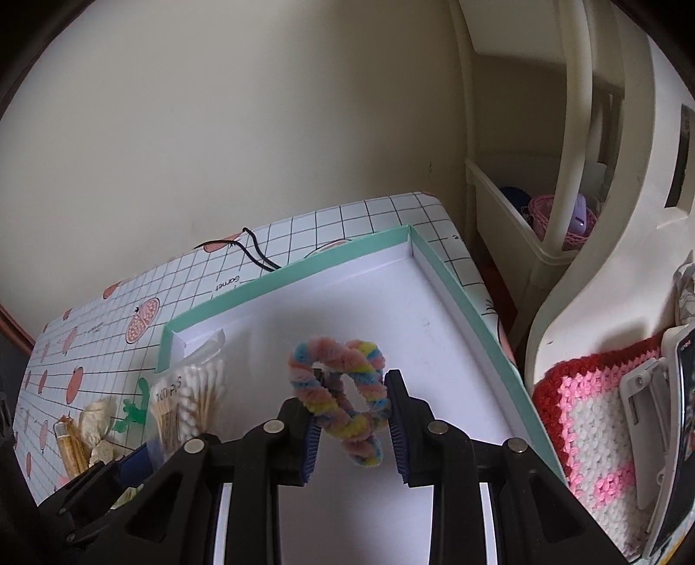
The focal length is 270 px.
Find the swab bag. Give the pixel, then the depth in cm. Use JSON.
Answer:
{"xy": [190, 399], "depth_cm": 12.0}

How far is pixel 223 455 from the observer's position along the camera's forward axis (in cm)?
6.5

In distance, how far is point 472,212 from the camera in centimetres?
35.4

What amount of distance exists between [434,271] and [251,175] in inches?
11.56

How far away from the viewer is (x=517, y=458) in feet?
0.187

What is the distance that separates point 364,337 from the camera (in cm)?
17.7

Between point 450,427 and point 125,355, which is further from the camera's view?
point 125,355

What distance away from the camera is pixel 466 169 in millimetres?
313

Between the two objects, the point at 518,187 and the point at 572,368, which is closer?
the point at 572,368

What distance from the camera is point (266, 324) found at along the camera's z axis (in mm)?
203

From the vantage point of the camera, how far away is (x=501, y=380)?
122mm

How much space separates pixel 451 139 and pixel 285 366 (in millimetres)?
342

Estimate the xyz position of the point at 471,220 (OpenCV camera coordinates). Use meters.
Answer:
(0.183, -0.131, 0.367)

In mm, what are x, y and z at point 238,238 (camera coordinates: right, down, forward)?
(-142, -84, 306)

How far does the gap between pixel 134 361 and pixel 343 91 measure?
1.308 ft

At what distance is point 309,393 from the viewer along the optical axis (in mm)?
86

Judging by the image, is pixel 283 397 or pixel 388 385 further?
pixel 283 397

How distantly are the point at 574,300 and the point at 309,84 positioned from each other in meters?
0.336

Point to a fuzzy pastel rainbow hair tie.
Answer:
(339, 391)
